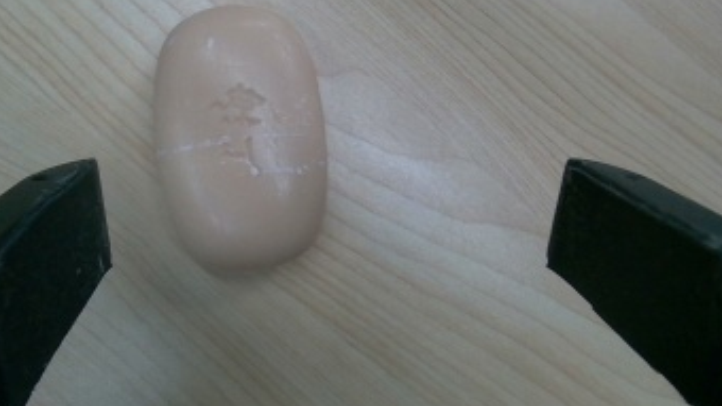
Q1. What's the depth to the pale pink soap bar? Answer in inches. No need to be exact. Just the number.
A1. 6

Q2. 3 inches: is the pale pink soap bar wider than that? Reply YES or NO.
A2. NO

Q3. In the real world, how long is the pale pink soap bar? Answer in inches. No need to be exact. Just the number.
A3. 3

